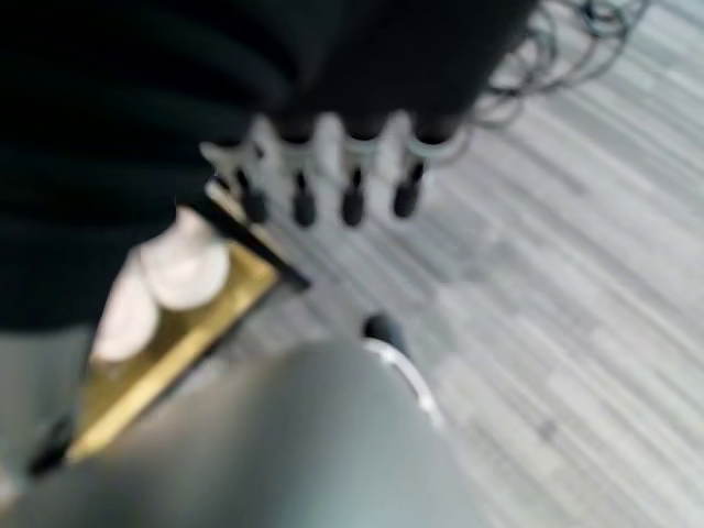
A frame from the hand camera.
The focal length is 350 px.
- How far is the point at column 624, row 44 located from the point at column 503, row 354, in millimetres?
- 656 mm
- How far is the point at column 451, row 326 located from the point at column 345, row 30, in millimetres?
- 576 mm
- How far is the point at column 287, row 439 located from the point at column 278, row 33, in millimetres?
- 85 mm
